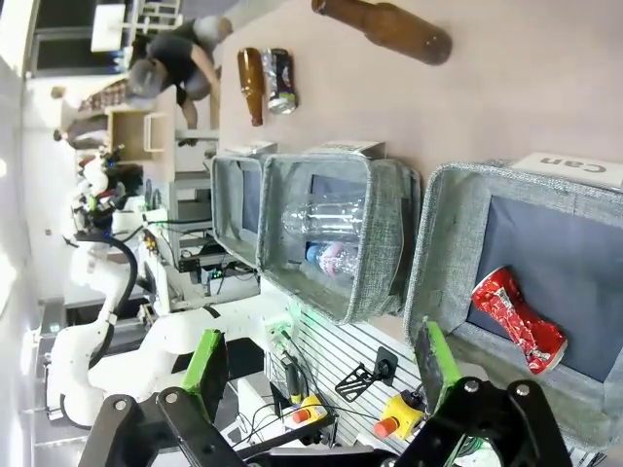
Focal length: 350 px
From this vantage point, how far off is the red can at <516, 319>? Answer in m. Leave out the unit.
0.316
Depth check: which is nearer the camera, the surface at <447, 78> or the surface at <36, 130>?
surface at <447, 78>
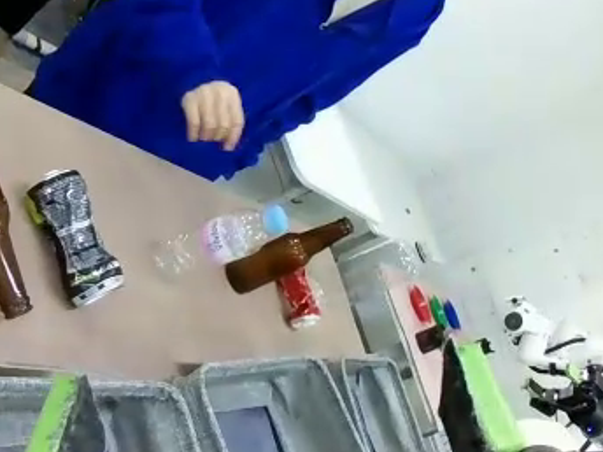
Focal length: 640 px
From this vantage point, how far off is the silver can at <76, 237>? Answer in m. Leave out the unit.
0.581
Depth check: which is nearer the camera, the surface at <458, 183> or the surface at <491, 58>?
surface at <491, 58>
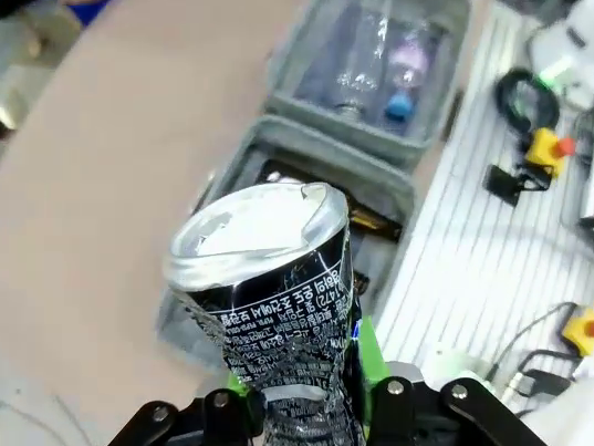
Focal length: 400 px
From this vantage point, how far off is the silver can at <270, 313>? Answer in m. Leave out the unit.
0.102
